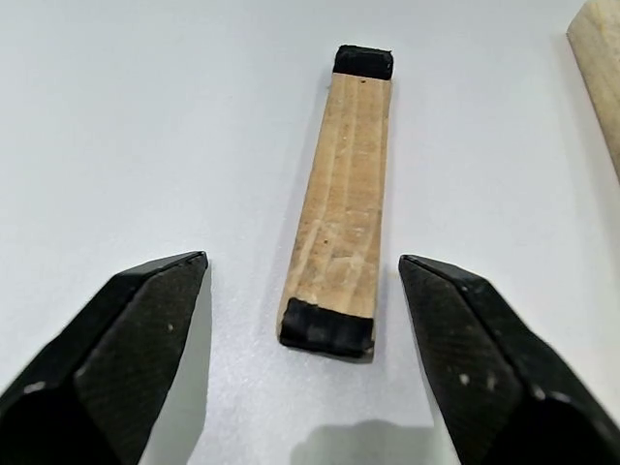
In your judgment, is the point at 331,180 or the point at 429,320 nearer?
the point at 429,320

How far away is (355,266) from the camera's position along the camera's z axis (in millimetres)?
88

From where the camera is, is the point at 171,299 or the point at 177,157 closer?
the point at 171,299

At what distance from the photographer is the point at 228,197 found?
10.9cm

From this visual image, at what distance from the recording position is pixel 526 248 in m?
0.102

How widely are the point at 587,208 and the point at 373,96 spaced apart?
0.307ft

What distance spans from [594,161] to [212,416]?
173mm

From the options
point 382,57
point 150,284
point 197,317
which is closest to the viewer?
point 150,284

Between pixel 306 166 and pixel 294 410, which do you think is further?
pixel 306 166

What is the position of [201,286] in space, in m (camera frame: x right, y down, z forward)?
(-0.035, 0.013, 0.097)

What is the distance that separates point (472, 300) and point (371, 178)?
55 millimetres

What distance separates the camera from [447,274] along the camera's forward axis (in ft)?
0.239

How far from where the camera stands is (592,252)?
10.1 centimetres

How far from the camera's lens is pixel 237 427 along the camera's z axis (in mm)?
79

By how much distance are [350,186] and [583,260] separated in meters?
0.083

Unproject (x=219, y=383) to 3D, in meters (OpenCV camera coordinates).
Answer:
(-0.026, 0.039, 0.084)

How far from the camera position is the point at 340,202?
98mm

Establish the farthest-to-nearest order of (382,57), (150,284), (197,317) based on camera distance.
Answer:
(382,57) → (197,317) → (150,284)

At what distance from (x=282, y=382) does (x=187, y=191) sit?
0.245ft

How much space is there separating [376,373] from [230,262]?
0.058m

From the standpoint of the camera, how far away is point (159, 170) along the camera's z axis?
0.113 metres

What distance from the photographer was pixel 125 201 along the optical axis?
0.351 ft

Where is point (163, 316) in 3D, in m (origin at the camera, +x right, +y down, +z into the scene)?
(-0.037, 0.017, 0.074)
